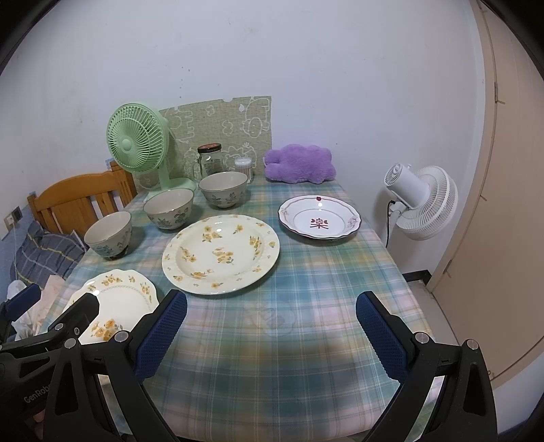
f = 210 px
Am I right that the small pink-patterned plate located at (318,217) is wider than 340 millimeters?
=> no
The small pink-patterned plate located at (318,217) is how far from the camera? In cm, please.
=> around 46.5 centimeters
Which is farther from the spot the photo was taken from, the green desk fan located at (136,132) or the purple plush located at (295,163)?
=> the purple plush
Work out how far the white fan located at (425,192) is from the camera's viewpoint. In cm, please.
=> around 54.7 centimeters
